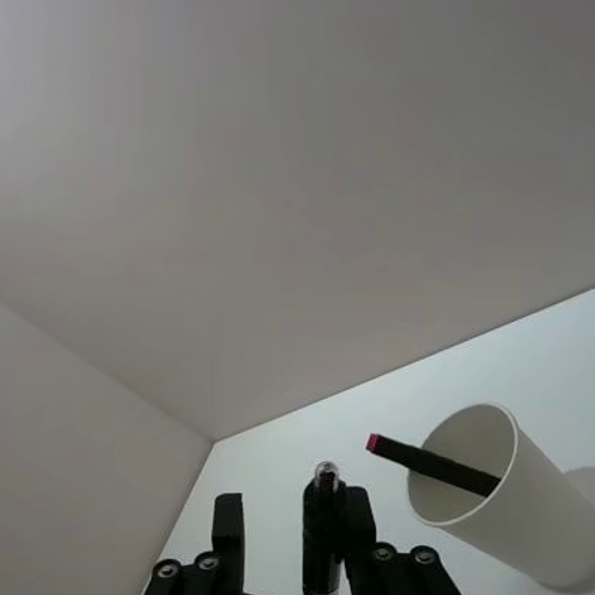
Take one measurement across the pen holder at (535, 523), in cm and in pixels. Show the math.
True size: about 7.1 cm
Opposite edges: (487, 552), (540, 449)
Size in the image = sqrt((540 - 487)^2 + (552 - 449)^2) = 116 px
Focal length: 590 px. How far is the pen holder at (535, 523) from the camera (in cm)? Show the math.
Depth = focal length * true size / size in the image = 590 * 7.1 / 116 = 36.1 cm
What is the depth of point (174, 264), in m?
0.73
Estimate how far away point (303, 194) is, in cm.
57.6
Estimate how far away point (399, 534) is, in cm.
55.8
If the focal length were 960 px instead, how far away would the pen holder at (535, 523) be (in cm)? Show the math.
Depth = focal length * true size / size in the image = 960 * 7.1 / 116 = 58.8 cm
